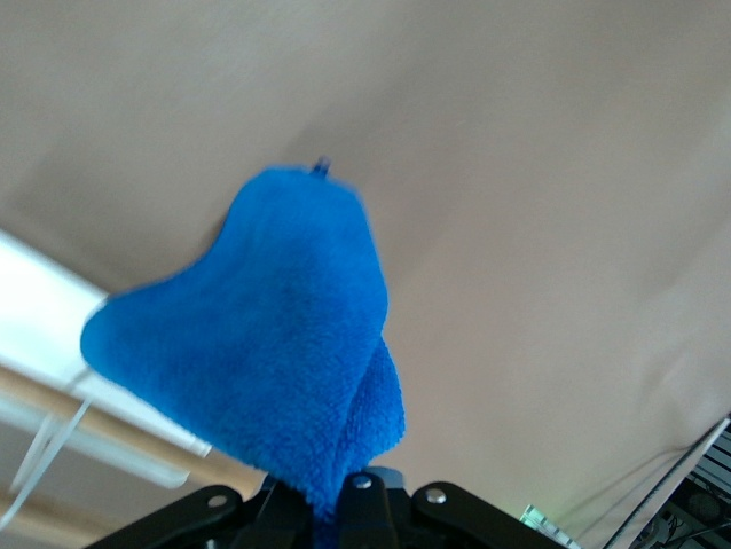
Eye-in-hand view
Q: Checking: how far is the point at column 55, row 93 from my camera right now, in centimetres? Roughly is fine. Digits only.
A: 29
Q: i need the depth for the point at column 662, row 451
(in centimetres) Roughly is fine. Digits only.
A: 64
Q: Please tell me the depth of the plush bright blue cloth at column 267, row 368 as seen from the camera. (in centimetres) Roughly is fine. Digits only.
A: 18
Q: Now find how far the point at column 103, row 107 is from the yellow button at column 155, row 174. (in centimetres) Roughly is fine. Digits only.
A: not in frame
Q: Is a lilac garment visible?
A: nope
